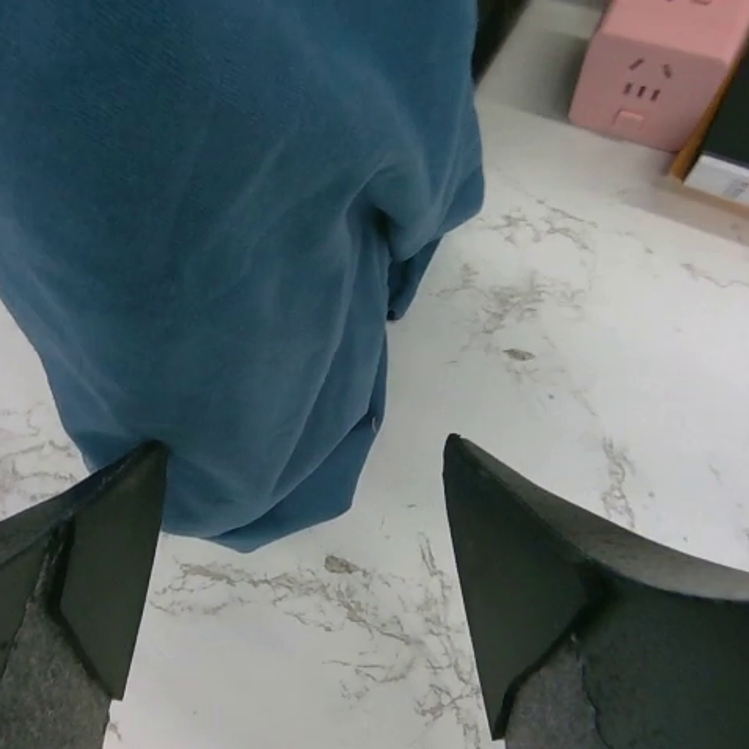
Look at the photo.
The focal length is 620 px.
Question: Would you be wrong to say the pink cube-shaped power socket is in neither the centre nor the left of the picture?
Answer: no

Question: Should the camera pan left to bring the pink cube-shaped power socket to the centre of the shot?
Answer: no

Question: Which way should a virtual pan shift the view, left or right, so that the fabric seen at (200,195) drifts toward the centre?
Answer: left

